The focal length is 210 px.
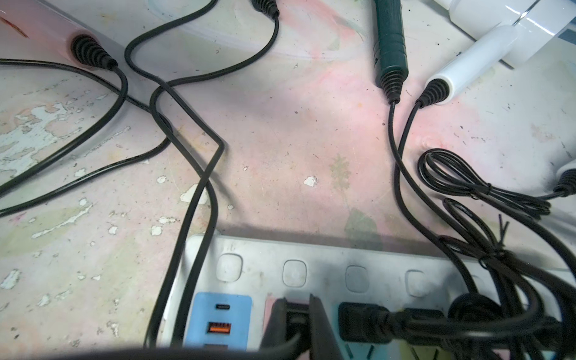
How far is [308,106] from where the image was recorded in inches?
9.02

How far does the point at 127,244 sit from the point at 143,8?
0.260m

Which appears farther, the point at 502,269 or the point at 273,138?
the point at 273,138

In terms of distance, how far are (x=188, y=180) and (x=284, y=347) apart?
15.4cm

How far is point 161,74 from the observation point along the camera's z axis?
0.224m

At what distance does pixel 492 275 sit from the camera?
0.408 ft

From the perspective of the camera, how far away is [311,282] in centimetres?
13.3

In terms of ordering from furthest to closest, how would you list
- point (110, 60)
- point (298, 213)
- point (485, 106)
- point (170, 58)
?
point (485, 106) → point (170, 58) → point (110, 60) → point (298, 213)

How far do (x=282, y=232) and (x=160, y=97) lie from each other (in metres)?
0.172

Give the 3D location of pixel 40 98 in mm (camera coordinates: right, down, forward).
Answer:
(-226, -69, 199)

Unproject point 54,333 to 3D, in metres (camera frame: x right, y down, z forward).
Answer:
(-0.150, 0.092, 0.136)

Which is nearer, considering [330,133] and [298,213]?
[298,213]

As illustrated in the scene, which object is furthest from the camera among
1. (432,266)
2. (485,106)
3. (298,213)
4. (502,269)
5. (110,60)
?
(485,106)

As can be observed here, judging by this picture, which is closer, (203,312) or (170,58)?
(203,312)

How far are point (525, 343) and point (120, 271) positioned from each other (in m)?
0.244

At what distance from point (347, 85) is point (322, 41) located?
0.071m

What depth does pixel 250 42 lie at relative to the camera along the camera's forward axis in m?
0.257

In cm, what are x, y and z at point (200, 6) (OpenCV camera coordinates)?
(-11.0, -20.2, 27.2)

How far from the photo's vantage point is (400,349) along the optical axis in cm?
11.9

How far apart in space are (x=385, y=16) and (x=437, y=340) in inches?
11.63

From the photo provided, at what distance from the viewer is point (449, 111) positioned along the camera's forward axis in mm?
248

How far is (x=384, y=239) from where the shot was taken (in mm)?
181

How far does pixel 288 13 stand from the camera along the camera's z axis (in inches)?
11.24
